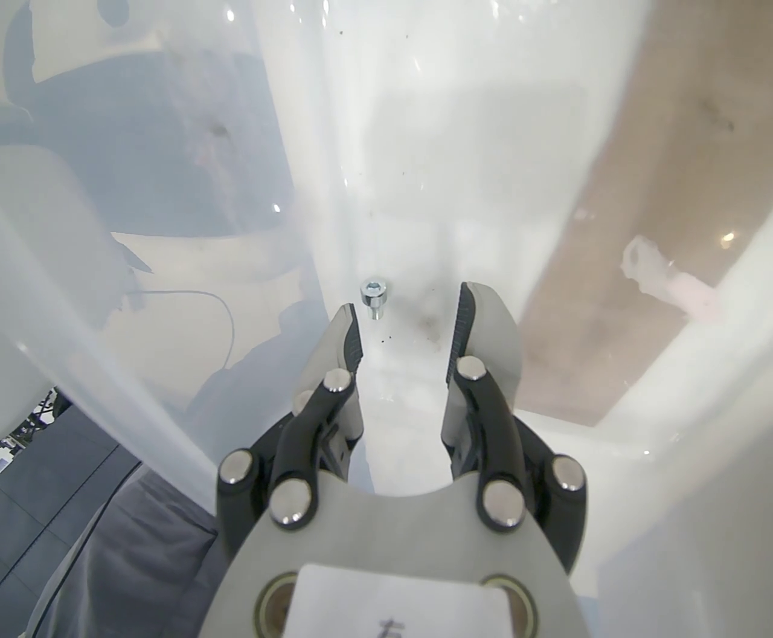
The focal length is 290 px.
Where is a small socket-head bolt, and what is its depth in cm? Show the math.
Position in the image: (374, 289)
Edge pixels: (373, 278), (373, 319)
Size in the image = 319 - 278 = 41 px
Real size: about 2.0 cm
Distance = focal length * real size / size in the image = 290 * 2.0 / 41 = 14.1 cm
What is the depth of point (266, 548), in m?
0.05
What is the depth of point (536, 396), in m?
0.16
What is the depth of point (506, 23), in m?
0.07
